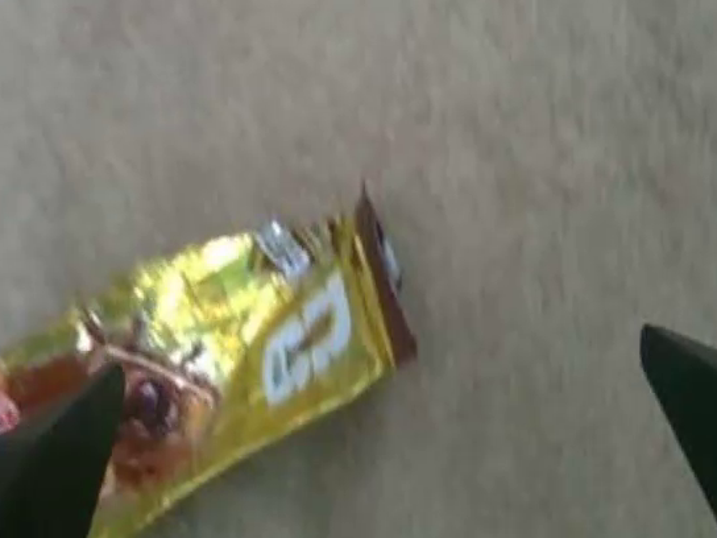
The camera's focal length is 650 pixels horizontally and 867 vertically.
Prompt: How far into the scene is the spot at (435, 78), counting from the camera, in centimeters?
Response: 20.7 centimeters

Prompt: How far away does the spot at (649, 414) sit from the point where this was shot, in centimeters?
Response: 17.5 centimeters

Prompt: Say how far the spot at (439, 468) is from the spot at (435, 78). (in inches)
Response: 3.6 inches

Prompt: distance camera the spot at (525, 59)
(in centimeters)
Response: 20.1 centimeters

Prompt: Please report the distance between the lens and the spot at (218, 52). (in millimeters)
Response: 227 millimeters

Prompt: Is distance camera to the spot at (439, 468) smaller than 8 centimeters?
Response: No

